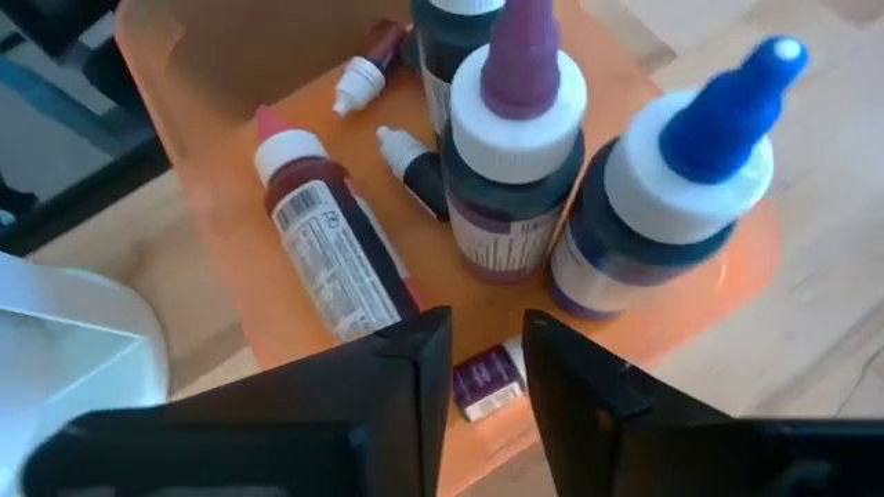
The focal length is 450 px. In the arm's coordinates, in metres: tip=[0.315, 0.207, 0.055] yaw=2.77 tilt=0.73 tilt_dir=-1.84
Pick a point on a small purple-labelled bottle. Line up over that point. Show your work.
Small purple-labelled bottle: pixel (486, 376)
Where the gripper would land: (493, 351)
Offset right in the picture ~ -0.002 m
Offset up in the picture ~ -0.007 m
Picture right, in the arm's axes = (cos(yaw), sin(yaw)) = (cos(2.77), sin(2.77)) = (-0.932, 0.363)
Picture up, in the arm's axes = (-sin(yaw), cos(yaw)) = (-0.363, -0.932)
Move = offset right * picture right + offset up * picture up = -0.002 * (-0.932, 0.363) + (-0.007) * (-0.363, -0.932) = (0.004, 0.006) m
Goal = tip + move = (0.315, 0.207) + (0.004, 0.006) = (0.319, 0.213) m
Length of the move = sqrt(0.004**2 + 0.006**2) = 0.007 m
Lined up to begin with (within 0.02 m)? 0.007 < 0.02, so yes
